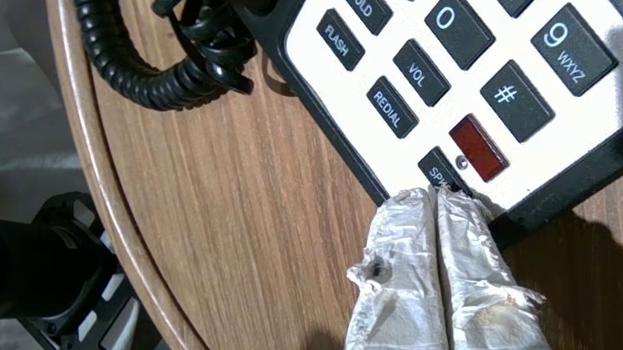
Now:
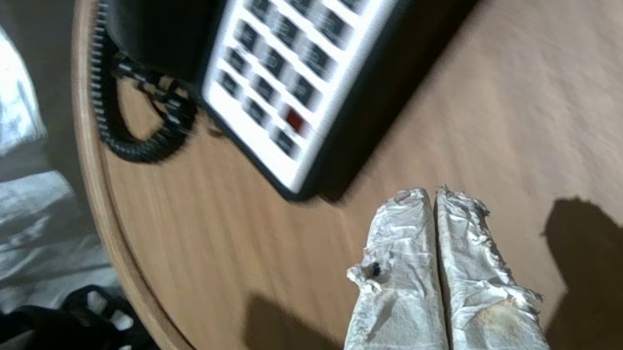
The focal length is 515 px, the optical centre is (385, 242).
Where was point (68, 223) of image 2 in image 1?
[43, 115]
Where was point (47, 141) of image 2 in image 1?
[8, 10]
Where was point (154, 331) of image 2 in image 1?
[167, 334]
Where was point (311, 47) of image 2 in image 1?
[565, 27]
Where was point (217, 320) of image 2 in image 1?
[257, 345]
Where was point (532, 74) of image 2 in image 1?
out of view
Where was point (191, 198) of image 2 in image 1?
[229, 173]
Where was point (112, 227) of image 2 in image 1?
[106, 179]
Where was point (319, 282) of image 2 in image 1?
hidden
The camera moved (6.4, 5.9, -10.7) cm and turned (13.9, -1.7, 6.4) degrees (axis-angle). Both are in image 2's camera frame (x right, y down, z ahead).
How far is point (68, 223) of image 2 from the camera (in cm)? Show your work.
In image 1: (43, 115)
Lens distortion: small
Without the rotation = (43, 115) rotated by (-13.9, 1.7, -6.4) degrees = (67, 280)
Parallax in y = 280 − 223 = 57 px
Pixels from centre = 280 − 242 = 38 px
Depth = (focal length × move down − pixels from centre × move ahead) ÷ parallax = (515 × 5.9 − 38 × (-10.7)) ÷ 57 = (3038.5 − (-406.6)) ÷ 57 = 3445.1 ÷ 57 = 60.4 cm
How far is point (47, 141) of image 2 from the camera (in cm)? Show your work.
In image 1: (8, 10)
Lens distortion: too large to triangulate
Estimated depth ≈ 53.3 cm
